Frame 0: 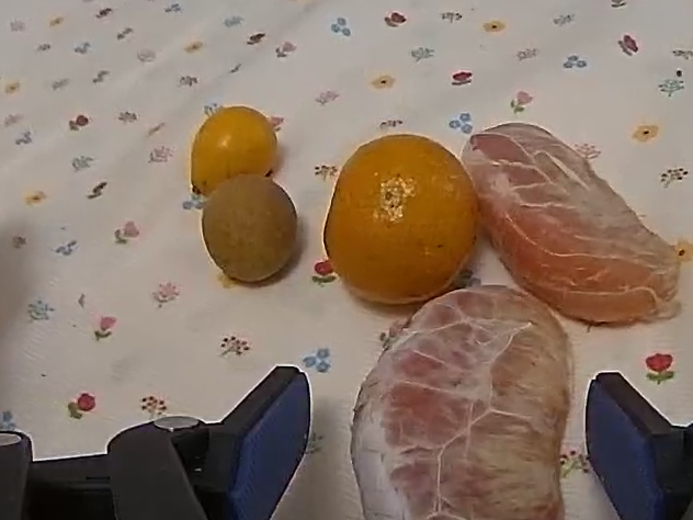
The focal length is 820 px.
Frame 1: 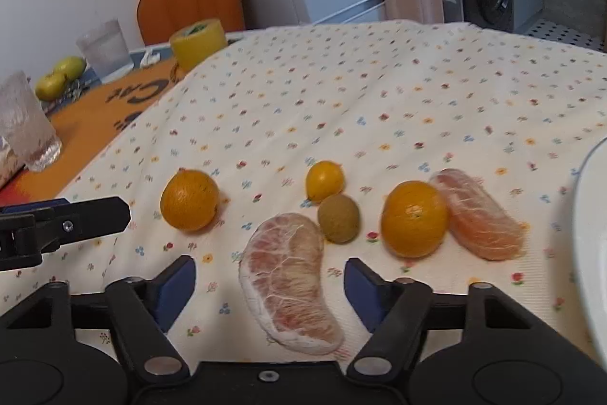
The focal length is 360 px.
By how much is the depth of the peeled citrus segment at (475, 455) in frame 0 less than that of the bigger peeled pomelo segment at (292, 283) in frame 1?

5.3 cm

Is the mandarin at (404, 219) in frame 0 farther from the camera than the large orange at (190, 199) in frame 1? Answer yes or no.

No

